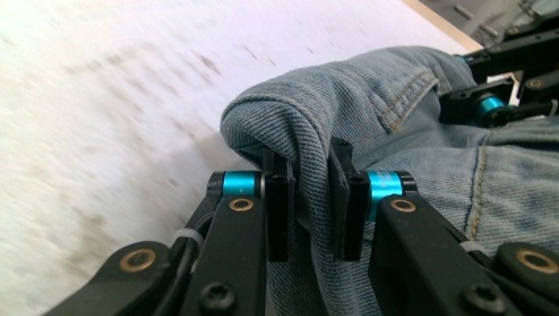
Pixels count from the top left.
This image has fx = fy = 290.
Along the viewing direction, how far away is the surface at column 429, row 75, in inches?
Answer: 6.5
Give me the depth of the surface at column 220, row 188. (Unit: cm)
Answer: 8.5
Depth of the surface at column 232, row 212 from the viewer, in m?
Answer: 0.071
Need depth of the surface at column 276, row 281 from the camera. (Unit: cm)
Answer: 9.3
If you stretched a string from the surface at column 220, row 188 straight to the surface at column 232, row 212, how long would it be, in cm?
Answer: 1.6
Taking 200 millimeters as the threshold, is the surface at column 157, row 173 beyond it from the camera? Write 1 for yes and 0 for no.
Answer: 0
